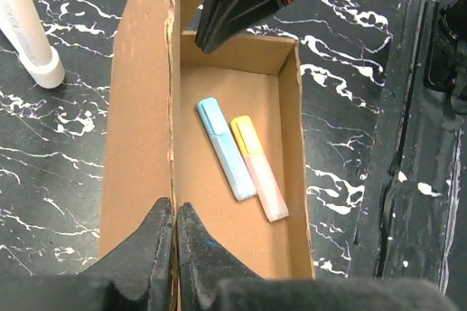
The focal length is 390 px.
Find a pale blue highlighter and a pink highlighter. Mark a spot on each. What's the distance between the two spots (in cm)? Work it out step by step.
Pale blue highlighter: pixel (212, 118), depth: about 41.9 cm
Pink highlighter: pixel (245, 134), depth: about 41.9 cm
Offset in the image plane: about 3.8 cm
Depth offset = 41.9 - 41.9 = 0.0 cm
Total distance = sqrt(offset in the image plane^2 + depth offset^2) = sqrt(3.8^2 + 0.0^2) = 3.8 cm
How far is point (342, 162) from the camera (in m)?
0.444
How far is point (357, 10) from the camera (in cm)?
50.2
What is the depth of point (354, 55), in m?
0.483
